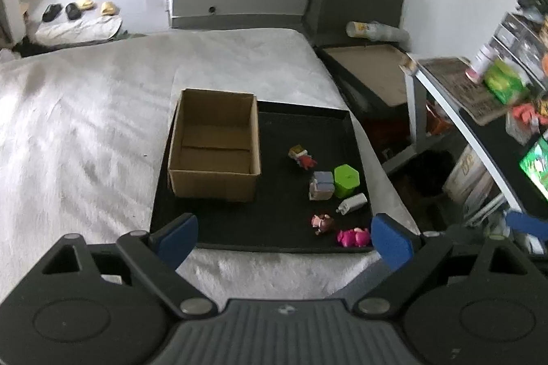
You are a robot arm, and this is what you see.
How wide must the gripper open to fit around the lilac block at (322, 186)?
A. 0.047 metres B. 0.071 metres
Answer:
A.
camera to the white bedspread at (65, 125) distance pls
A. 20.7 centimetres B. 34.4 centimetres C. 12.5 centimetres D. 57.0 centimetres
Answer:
D.
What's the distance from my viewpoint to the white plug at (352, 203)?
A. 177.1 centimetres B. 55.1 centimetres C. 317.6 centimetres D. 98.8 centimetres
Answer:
B.
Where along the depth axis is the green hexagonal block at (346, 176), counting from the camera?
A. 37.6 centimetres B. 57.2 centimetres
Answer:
B.
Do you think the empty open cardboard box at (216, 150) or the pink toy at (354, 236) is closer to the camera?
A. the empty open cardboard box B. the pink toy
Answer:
B.
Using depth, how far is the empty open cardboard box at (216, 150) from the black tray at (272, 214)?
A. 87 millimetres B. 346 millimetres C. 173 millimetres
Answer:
C.
